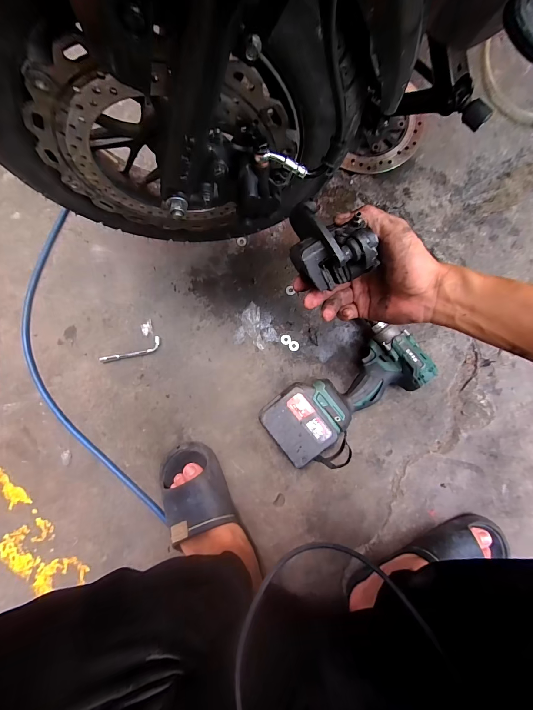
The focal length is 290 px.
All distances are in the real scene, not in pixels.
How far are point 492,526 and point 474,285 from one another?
446mm

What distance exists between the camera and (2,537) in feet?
1.79

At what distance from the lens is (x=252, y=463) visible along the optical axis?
1.766ft

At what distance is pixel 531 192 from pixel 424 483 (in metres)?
0.58

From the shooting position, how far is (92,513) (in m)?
0.55

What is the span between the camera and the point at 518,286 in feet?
0.81

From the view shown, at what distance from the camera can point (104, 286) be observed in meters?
0.58

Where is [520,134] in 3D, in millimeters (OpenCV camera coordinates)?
(481, -419, 558)

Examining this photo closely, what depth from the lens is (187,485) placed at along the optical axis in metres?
0.49

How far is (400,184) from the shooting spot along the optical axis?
0.57m

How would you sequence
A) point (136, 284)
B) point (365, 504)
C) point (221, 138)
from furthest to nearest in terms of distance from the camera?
1. point (136, 284)
2. point (365, 504)
3. point (221, 138)

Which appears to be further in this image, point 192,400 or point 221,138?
point 192,400

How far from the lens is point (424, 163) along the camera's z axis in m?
0.56

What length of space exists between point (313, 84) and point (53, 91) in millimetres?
213

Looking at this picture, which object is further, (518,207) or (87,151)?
(518,207)

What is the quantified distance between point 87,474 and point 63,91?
55.9 cm

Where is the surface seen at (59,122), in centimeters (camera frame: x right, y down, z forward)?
(-18.4, -20.6, 26.2)

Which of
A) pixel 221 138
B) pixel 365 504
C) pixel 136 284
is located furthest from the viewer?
pixel 136 284

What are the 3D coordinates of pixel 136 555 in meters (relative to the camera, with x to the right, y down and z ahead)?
(-0.234, 0.360, 0.530)

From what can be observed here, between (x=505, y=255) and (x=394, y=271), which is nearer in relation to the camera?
(x=394, y=271)

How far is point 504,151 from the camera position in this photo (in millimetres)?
562

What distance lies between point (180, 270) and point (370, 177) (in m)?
0.41

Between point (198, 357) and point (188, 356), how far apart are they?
0.061 feet
